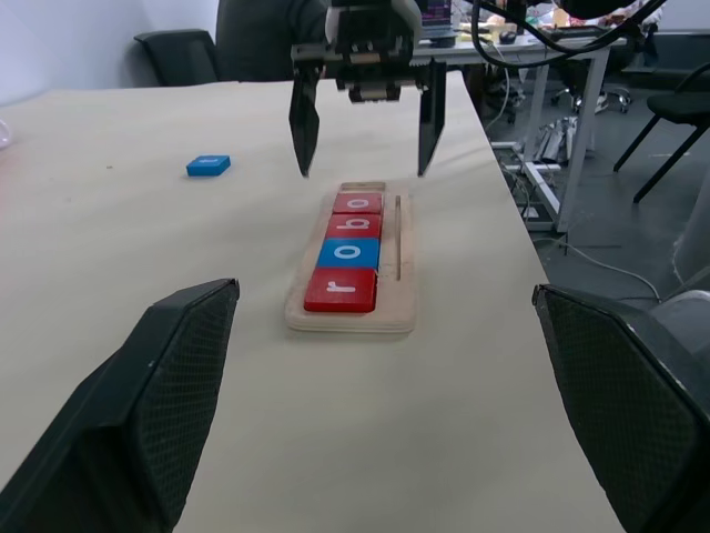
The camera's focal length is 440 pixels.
The distance between the lens and the point at [617, 383] is 0.070 metres.
Of the two, the point at [346, 79] and the point at [318, 264], the one nearest the camera is the point at [318, 264].
Between the point at [217, 161] and the point at [523, 237], the nearer to the camera turns out to be the point at [523, 237].
Relative to the camera, the point at [341, 247] is deeper than the point at [94, 375] by 0.174 metres.
Measured point to point, the point at [94, 375] and the point at [217, 161] are 0.349 metres apart.
